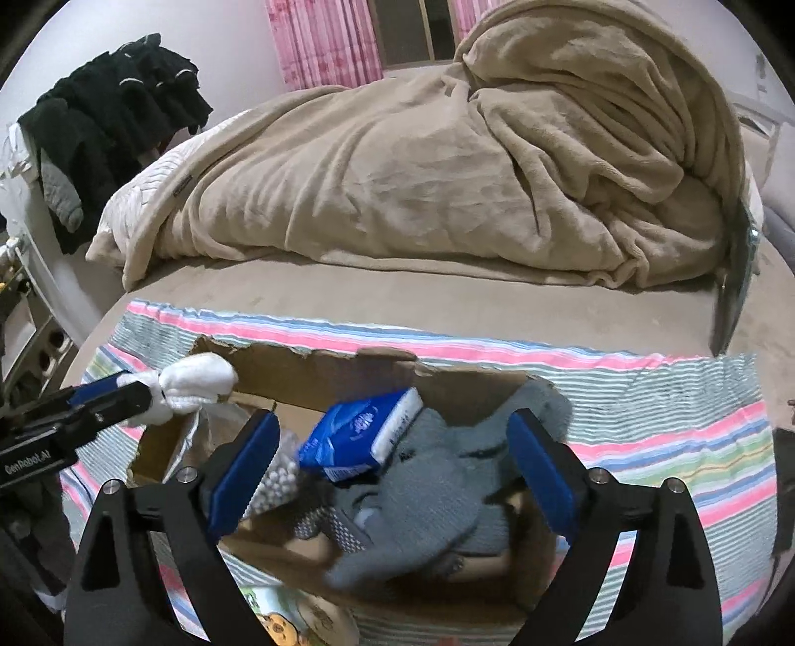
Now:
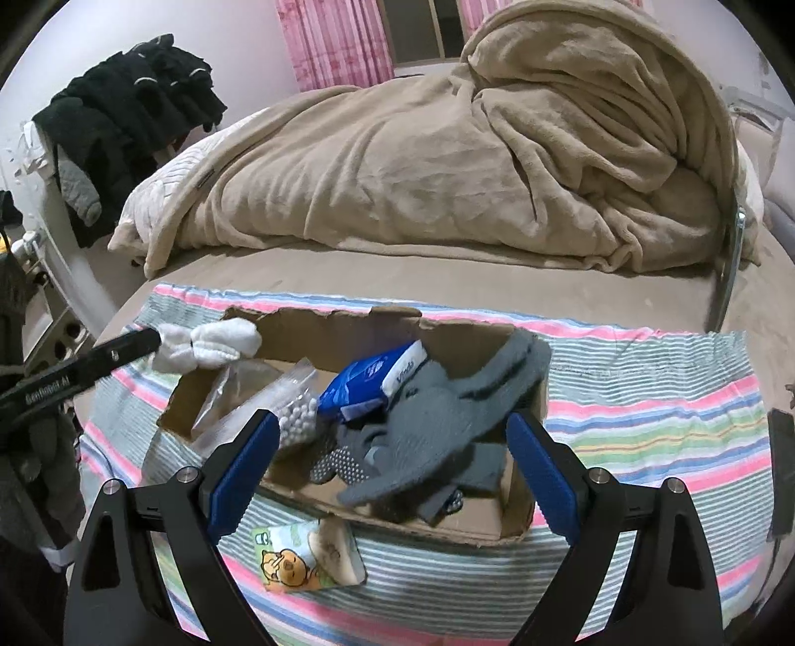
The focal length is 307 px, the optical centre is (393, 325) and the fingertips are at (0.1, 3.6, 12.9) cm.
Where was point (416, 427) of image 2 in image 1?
[413, 498]
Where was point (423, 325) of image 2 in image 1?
[419, 371]
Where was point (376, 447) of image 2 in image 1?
[367, 510]
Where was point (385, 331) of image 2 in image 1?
[374, 375]
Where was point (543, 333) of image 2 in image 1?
[550, 365]
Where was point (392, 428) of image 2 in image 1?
[386, 496]
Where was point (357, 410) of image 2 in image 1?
[344, 473]
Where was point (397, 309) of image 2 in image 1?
[389, 352]
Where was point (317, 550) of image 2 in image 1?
[308, 616]
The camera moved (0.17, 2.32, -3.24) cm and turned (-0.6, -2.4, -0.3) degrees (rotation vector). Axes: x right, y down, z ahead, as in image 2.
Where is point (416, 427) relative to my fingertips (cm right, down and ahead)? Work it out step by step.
Same point in image 1: (413, 498)
Lens distortion: too large to triangulate
Depth: about 15.0 cm
Right of the camera: about 1.2 cm
Down from the camera: about 5.2 cm
From the fingertips = (right, down, depth) - fingertips = (1.2, 5.2, 15.0) - (0.1, 3.6, 12.9) = (1.1, 1.6, 2.1) cm
Between the fingers? no
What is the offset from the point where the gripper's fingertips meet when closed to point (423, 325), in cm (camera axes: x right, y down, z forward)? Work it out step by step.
Same point in image 1: (419, 371)
Lens distortion: small
Corrected for the turn = (419, 371) rotated by (0.6, 2.4, 0.3) degrees = (432, 368)
Shift in y = 368 - 325 = 43 px
Pixels from centre = 368 - 325 = 43 px
Depth = (focal length * move down - pixels from centre * move ahead) / shift = (307 * 2.32 - 43 * (-3.24)) / 43 = (712.24 - (-139.32)) / 43 = 851.56 / 43 = 19.8 cm
Right of the camera = (x - centre x) * depth / focal length = (423 - 393) * 19.8 / 307 = 1.9 cm
Down from the camera = (y - centre y) * depth / focal length = (325 - 325) * 19.8 / 307 = 0.0 cm
From the fingertips = (right, down, depth) - fingertips = (1.9, 0.0, 19.8) - (0.1, 3.6, 12.9) = (1.8, -3.6, 6.9) cm
Between the fingers? no
